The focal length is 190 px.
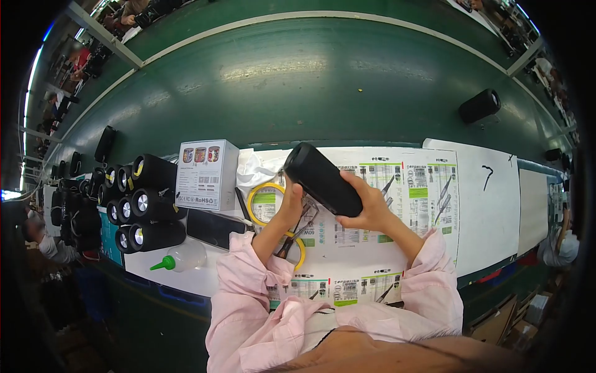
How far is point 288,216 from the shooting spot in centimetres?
32.5

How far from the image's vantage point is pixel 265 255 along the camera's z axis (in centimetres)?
35.6

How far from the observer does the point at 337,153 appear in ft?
1.335

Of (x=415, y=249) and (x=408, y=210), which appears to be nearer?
(x=415, y=249)

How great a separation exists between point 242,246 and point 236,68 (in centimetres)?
49.3

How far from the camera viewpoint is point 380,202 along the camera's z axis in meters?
0.312

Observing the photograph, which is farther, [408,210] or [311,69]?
[311,69]

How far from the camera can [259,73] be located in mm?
454

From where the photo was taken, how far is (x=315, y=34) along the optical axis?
0.458 metres

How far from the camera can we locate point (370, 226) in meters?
0.313

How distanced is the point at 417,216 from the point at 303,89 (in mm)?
418

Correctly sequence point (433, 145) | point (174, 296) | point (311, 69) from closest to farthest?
point (433, 145)
point (311, 69)
point (174, 296)

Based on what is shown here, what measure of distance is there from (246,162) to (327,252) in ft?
0.866

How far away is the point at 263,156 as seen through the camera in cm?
41.4

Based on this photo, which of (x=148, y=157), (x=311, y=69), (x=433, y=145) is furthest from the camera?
(x=311, y=69)

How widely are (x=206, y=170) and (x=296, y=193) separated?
0.641 feet

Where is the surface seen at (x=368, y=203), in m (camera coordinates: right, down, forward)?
(0.125, 0.021, 0.308)

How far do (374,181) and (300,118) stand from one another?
222 mm

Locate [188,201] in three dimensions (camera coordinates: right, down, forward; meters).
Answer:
(-0.222, 0.023, 0.354)

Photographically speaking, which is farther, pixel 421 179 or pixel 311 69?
pixel 311 69

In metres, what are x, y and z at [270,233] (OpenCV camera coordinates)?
(-0.046, 0.081, 0.350)

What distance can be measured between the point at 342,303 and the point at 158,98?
84.5 centimetres

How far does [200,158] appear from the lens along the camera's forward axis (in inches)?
14.04
